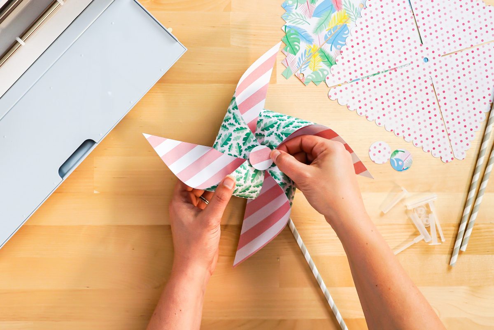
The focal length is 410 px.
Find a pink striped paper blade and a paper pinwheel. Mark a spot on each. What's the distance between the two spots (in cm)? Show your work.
Pink striped paper blade: at (194, 161), depth ≈ 45.9 cm
Paper pinwheel: at (249, 158), depth ≈ 44.9 cm
Offset across the image ≈ 6.1 cm
Depth offset = 45.9 - 44.9 = 1.0 cm
Distance = sqrt(offset across the image^2 + depth offset^2) = sqrt(6.1^2 + 1.0^2) = 6.2 cm
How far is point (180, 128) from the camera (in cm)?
52.6
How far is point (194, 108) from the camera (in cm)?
52.8
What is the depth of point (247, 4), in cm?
53.2
